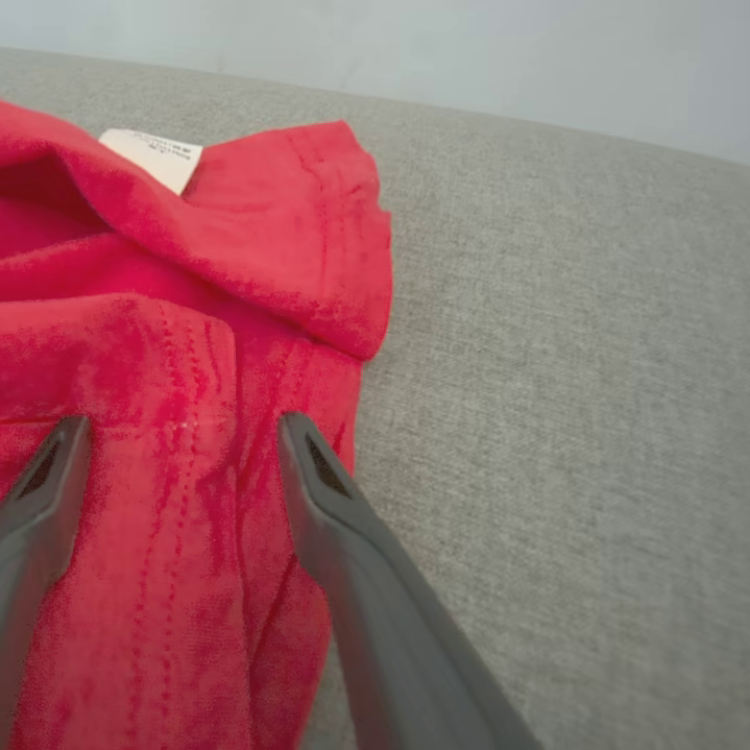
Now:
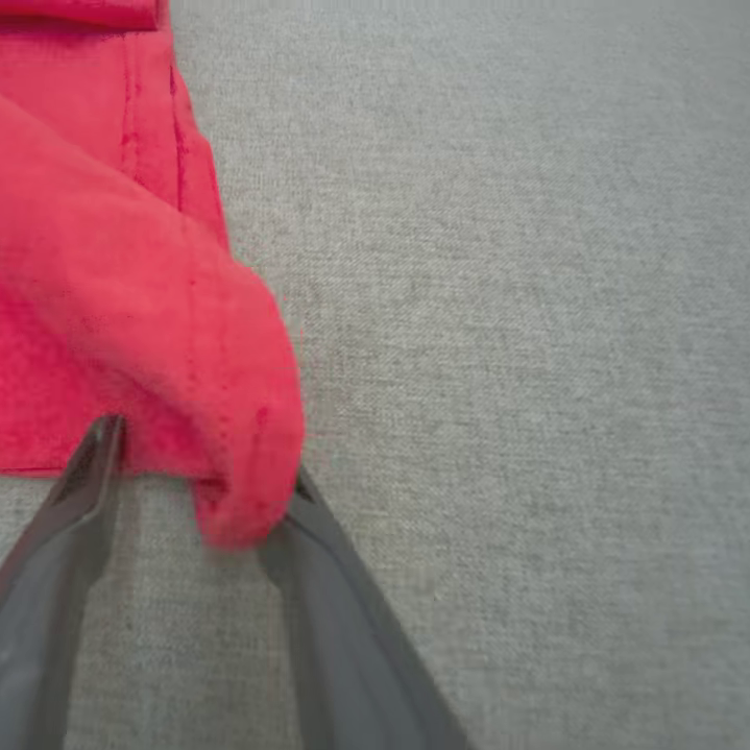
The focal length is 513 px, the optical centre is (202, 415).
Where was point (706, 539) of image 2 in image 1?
out of view
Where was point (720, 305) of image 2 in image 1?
out of view
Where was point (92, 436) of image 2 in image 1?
on the gripper
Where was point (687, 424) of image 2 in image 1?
out of view
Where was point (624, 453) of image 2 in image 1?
out of view
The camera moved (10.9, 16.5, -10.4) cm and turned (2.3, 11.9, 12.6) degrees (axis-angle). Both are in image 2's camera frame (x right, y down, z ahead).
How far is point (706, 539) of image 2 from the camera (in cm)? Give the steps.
In image 1: out of view, so can't triangulate
Estimated depth ≈ 9.7 cm
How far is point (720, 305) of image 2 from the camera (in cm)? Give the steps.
In image 1: out of view, so can't triangulate
Estimated depth ≈ 11.9 cm
